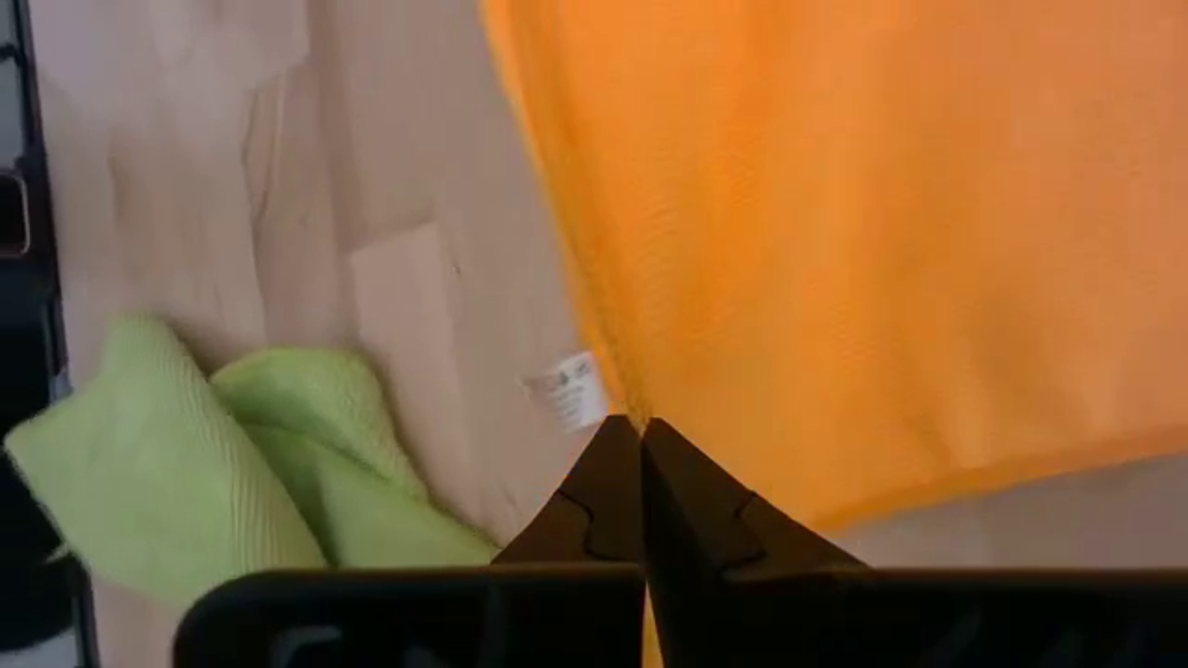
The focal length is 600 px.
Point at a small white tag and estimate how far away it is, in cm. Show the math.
Pixel: (567, 386)
Opposite edges: (557, 365), (587, 426)
Size in the image = √((587 - 557)² + (426 - 365)²) = 68 px
Real size ≈ 2.1 cm
Distance = focal length × real size / size in the image = 600 × 2.1 / 68 = 18.5 cm
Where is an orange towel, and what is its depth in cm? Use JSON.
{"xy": [867, 182], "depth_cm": 14.5}
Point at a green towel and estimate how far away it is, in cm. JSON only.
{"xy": [208, 481], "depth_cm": 20.1}
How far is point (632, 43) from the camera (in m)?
0.165
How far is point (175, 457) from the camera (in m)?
0.210
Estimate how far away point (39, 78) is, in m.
0.312
